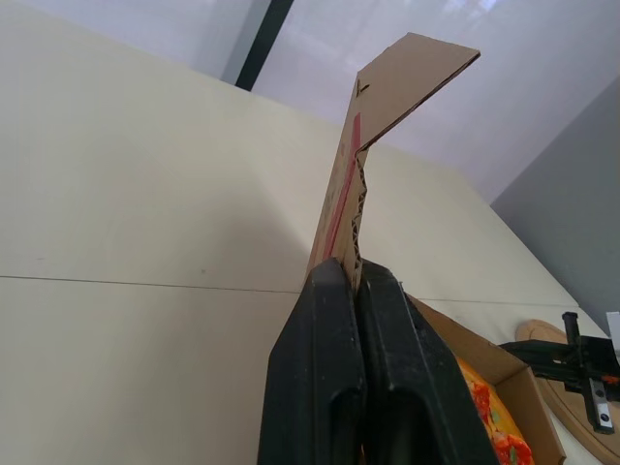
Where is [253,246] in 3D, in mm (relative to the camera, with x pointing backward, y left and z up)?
(-340, 50, -11)

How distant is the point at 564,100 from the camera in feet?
2.852

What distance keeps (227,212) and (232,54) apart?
447mm

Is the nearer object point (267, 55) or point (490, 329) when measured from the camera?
point (490, 329)

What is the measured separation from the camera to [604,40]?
0.807 metres

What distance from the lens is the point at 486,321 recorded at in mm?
463

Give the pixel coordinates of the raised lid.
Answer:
(402, 73)

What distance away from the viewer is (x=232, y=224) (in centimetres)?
34.9

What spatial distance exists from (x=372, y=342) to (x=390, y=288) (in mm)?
13

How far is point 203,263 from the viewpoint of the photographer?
11.60 inches

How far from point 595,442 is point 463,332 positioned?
0.194 meters

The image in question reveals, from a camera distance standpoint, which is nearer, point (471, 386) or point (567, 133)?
point (471, 386)

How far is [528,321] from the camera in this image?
51.4 cm

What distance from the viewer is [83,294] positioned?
0.228 m

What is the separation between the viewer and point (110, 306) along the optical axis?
0.232 m

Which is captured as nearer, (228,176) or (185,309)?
(185,309)

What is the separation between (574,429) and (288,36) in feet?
2.315

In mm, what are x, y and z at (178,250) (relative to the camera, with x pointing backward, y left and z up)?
(-290, 100, -12)
